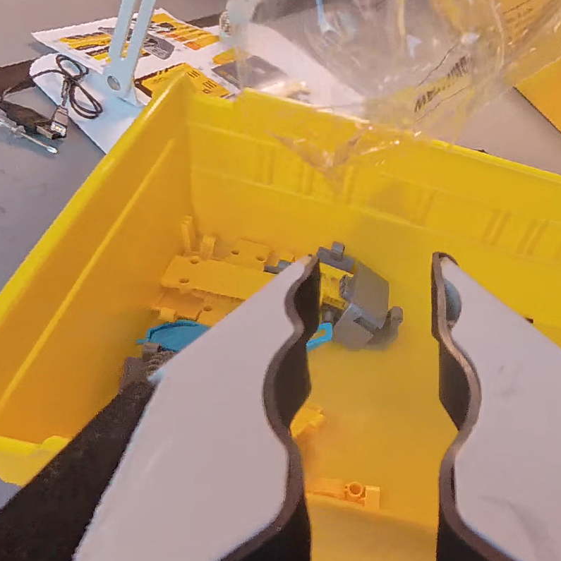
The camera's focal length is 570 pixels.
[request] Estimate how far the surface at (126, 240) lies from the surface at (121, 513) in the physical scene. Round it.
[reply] 9 inches.
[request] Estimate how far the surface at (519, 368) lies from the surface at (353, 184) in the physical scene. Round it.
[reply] 10 inches.
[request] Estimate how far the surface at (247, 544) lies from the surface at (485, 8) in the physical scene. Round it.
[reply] 8 inches.
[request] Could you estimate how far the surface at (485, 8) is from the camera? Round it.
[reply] 8 inches.
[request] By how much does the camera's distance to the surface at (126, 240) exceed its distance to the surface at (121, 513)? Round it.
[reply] 8 inches.
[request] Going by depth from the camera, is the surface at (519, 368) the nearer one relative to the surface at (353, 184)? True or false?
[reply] True.
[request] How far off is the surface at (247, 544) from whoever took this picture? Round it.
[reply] 3 inches.
